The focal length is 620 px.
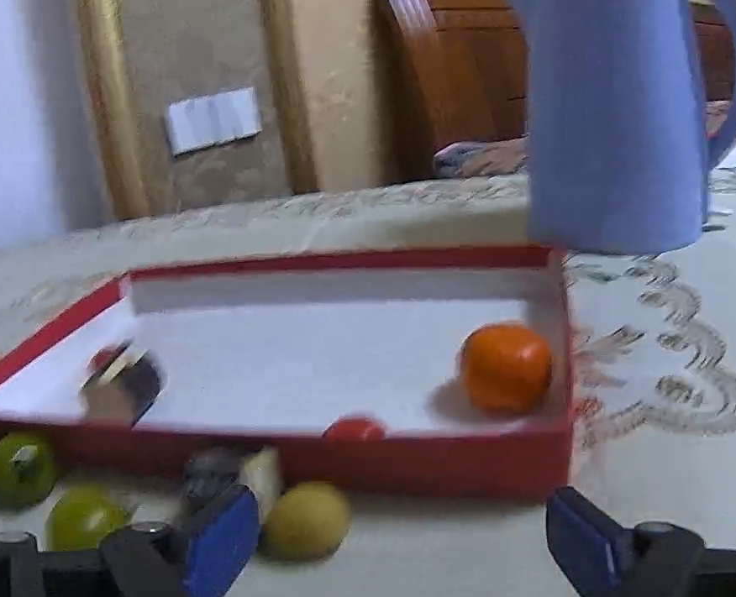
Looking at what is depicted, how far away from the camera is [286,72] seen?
116.9 cm

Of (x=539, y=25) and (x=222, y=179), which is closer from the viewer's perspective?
(x=539, y=25)

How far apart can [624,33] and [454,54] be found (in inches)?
39.04

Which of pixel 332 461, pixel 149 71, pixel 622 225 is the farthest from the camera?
pixel 149 71

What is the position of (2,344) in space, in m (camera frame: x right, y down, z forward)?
(-0.309, 0.034, 0.464)

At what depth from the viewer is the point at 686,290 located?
14.59 inches

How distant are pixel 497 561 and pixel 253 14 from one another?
115.2cm

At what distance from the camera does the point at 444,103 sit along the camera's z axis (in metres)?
1.303

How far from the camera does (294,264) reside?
425mm

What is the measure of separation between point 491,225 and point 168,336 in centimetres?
29.7

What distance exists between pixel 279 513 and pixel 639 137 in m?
0.372

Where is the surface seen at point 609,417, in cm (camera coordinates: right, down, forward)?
(10.8, 5.2, 26.1)

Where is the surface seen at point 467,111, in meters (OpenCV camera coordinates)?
(0.217, -0.419, 1.341)

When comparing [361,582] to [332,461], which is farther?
[332,461]

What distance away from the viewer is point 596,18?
40.7 cm

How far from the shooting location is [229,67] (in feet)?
3.659

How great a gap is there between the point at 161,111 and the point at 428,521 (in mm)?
1022

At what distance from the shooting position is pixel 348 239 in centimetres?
56.8

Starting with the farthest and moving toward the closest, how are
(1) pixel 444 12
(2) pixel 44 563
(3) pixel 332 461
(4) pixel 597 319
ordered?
(1) pixel 444 12 → (4) pixel 597 319 → (3) pixel 332 461 → (2) pixel 44 563

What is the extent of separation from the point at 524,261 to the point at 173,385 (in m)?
0.224

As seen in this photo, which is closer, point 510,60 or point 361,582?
point 361,582

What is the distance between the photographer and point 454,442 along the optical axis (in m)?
0.215

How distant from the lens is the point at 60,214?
1.077 metres
